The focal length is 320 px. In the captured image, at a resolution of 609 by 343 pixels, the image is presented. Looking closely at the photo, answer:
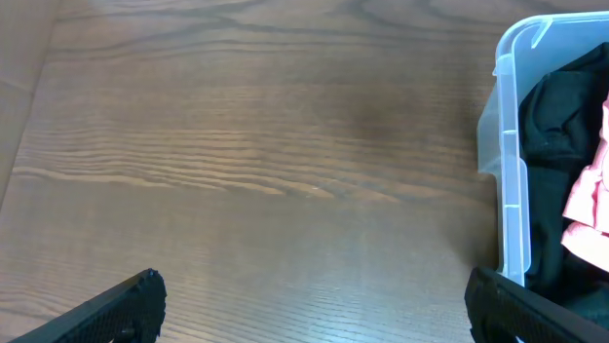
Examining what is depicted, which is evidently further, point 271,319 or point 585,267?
point 271,319

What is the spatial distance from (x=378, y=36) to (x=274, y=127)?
0.574 feet

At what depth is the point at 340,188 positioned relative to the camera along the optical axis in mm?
368

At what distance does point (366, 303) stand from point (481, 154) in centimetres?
19.8

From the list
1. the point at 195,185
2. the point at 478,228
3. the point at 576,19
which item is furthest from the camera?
the point at 195,185

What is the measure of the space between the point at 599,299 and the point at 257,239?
0.307 meters

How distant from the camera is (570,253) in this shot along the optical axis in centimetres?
23.9

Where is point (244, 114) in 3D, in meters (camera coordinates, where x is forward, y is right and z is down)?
(0.424, -0.081, -0.076)

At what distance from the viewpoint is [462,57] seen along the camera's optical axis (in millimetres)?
365

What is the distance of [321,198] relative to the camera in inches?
14.62

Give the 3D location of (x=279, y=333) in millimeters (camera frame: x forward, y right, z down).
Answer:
(350, -28, 181)

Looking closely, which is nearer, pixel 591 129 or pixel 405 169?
pixel 591 129

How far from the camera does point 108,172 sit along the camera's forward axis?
463 mm

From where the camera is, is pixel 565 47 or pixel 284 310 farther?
pixel 284 310

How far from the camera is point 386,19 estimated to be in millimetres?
401

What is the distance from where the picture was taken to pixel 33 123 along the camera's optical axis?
52.7 cm

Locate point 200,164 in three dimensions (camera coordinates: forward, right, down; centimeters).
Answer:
(42.5, -13.9, -1.0)

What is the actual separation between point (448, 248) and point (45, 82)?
26.47 inches

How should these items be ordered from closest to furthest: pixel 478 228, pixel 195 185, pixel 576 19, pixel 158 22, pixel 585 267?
pixel 576 19 < pixel 585 267 < pixel 478 228 < pixel 195 185 < pixel 158 22

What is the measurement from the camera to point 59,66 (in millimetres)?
540

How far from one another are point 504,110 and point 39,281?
1.984 ft

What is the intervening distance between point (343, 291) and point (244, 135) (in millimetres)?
228

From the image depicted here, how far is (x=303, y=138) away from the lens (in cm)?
39.4
